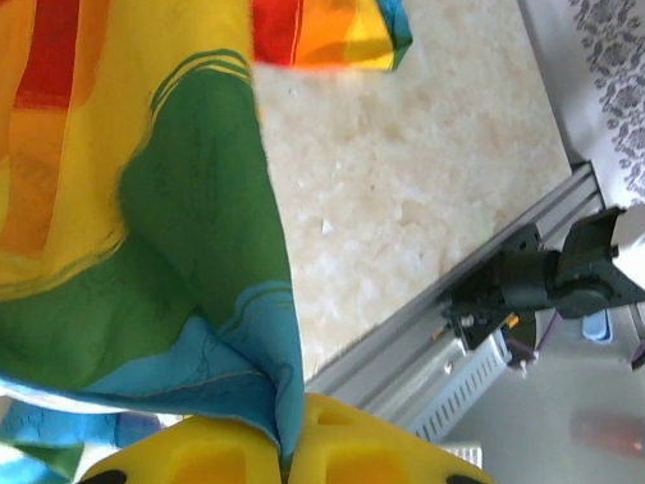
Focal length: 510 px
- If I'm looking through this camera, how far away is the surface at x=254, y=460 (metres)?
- 0.069 metres
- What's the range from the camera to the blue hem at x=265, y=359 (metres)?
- 0.086 metres
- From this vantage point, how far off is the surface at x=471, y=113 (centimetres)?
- 58.9 centimetres
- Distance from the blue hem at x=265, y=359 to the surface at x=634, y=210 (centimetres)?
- 46.4 centimetres
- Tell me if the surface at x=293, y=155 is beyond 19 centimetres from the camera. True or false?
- True
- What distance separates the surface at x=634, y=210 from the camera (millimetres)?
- 454 millimetres
